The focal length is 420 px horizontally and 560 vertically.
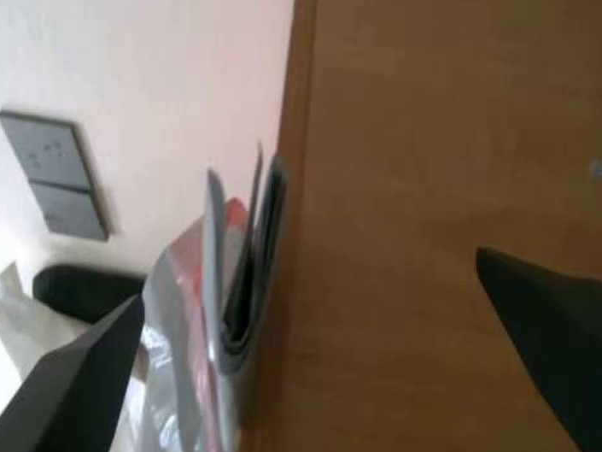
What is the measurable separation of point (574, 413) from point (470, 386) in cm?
5.9

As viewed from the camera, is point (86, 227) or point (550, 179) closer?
point (550, 179)

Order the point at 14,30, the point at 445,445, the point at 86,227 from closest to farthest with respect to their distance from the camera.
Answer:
the point at 445,445 < the point at 14,30 < the point at 86,227

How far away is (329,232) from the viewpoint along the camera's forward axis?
6.59 inches

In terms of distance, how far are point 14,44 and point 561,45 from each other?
1.507 ft

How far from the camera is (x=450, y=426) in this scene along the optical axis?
0.14 meters

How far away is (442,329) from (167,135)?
37.0 cm

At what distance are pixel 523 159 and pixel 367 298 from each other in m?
0.10

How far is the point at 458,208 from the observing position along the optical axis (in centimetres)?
18.2

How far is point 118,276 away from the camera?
661mm

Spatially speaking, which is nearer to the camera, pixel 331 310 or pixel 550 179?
pixel 331 310

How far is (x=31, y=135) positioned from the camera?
47.1cm

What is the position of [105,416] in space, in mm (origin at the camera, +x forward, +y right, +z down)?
(99, -48, 35)

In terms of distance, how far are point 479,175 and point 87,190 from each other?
0.49 meters

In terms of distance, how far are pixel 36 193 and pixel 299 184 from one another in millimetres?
507

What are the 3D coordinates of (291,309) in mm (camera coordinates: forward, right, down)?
(151, -3, 23)

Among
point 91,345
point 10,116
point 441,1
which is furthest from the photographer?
point 10,116

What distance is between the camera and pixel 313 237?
0.544 ft

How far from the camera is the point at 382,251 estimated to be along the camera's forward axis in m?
0.17

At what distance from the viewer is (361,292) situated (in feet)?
0.52

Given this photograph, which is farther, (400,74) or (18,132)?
(18,132)

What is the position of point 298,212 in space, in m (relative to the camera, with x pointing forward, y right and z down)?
(0.169, -0.001, -0.004)

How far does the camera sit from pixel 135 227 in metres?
0.57
